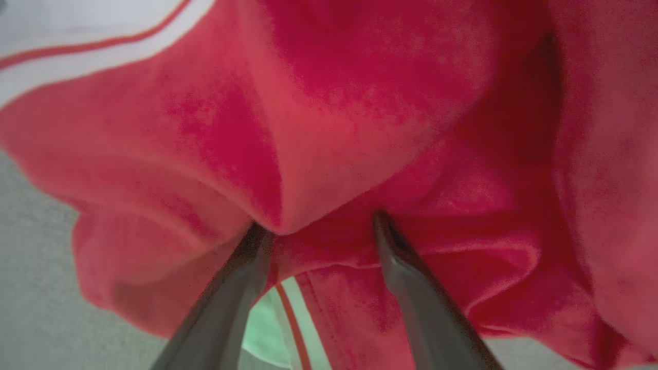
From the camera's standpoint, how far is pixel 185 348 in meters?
0.056

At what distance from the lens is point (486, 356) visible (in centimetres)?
5.3

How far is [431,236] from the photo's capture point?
9.4cm

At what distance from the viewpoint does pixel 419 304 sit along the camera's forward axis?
0.071 m

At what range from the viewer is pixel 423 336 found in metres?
0.065

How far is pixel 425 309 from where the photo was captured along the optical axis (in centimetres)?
6.9

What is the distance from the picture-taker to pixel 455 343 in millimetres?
60

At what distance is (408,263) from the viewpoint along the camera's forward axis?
0.081 m

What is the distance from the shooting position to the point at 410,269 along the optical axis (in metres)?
0.079
